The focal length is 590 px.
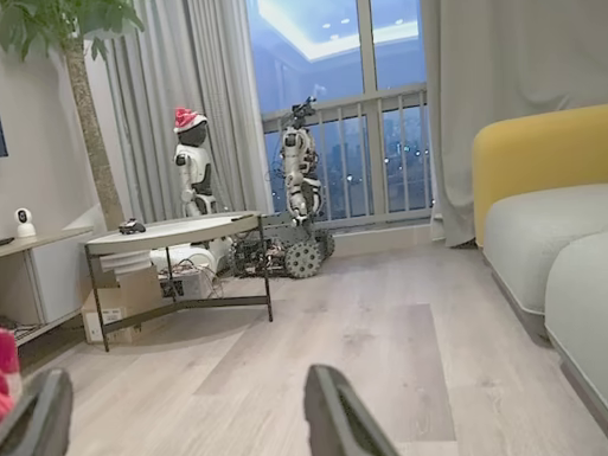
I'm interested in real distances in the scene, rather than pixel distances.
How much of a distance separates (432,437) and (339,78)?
119.43 inches

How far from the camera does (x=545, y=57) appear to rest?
11.344ft

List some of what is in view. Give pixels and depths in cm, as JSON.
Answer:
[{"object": "low table", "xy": [173, 243], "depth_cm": 223.7}]

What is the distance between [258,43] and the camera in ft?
13.340

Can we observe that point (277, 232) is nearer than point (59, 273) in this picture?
No

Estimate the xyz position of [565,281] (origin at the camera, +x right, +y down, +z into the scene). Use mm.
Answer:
(604, 135, 1541)

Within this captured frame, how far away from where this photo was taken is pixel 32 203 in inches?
109.04

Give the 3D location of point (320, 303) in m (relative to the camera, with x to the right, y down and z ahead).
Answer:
(0.069, 0.350, 2.723)

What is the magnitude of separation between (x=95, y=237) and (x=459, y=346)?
1562 mm

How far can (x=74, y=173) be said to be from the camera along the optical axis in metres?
3.201

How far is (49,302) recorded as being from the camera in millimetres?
2225

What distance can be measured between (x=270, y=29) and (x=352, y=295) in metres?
2.091

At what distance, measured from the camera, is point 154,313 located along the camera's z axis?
2.468 m

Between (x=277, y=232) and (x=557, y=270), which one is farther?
(x=277, y=232)

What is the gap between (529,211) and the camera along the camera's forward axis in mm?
2254

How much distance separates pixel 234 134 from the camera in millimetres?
3918

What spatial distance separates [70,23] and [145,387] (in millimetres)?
1920

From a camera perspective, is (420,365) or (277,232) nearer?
(420,365)
